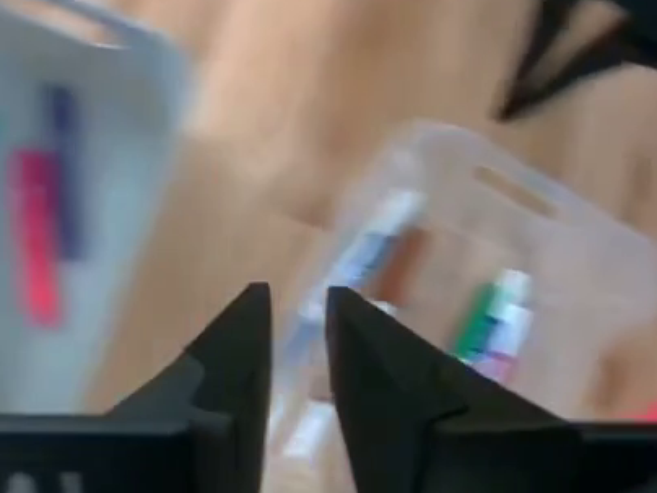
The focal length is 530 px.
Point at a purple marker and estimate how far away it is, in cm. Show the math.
Position in the image: (59, 100)
Edge pixels: (61, 87), (77, 259)
Apparent size = sqrt((77 - 61)**2 + (259 - 87)**2) = 173 px
Actual size ~ 8.7 cm
Distance from the camera = focal length * actual size / apparent size = 530 * 8.7 / 173 = 26.7 cm
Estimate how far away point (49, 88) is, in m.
0.264
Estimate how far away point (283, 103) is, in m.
0.289
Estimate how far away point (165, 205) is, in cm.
27.4
